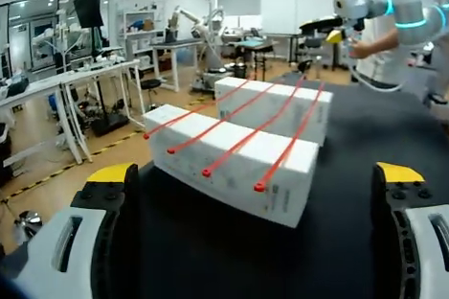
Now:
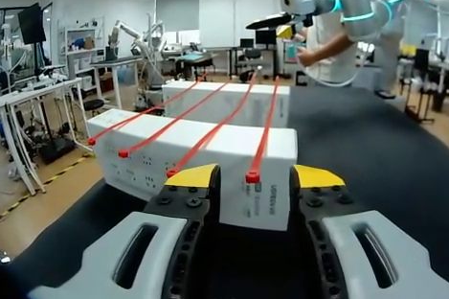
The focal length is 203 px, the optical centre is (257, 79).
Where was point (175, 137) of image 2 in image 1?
[216, 139]
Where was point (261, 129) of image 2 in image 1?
[289, 140]
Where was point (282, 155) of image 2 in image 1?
[297, 168]
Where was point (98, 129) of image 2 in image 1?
[152, 125]
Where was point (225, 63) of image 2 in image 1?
[285, 50]
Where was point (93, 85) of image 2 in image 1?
[151, 65]
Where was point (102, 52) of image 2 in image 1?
[162, 33]
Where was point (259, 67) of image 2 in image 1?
[319, 57]
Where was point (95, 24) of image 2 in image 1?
[154, 7]
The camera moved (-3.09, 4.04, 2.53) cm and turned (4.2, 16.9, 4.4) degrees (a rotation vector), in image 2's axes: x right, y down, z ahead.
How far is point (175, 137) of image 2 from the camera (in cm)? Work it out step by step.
Match in image 1: (216, 139)
Lens distortion: too large to triangulate
Estimated depth ≈ 19.5 cm
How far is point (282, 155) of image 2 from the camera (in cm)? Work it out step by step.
Match in image 1: (297, 168)
Lens distortion: too large to triangulate
Estimated depth ≈ 16.9 cm
